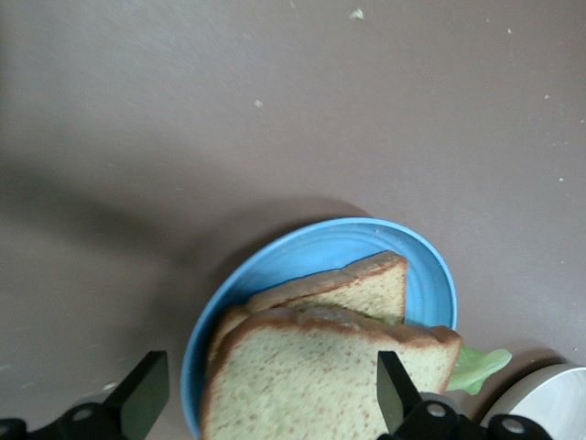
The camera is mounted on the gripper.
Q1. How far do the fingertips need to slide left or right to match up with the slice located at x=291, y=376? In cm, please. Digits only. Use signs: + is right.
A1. 0.8

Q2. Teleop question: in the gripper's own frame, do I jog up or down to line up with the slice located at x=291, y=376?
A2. down

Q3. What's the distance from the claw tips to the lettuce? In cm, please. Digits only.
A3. 24.1

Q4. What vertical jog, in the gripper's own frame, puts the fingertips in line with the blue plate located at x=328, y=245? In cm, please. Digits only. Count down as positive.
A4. -4.3

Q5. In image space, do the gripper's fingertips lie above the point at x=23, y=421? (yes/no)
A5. yes

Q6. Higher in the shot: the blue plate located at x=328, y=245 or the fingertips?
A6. the blue plate located at x=328, y=245

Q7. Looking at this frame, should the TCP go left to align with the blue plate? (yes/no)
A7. no

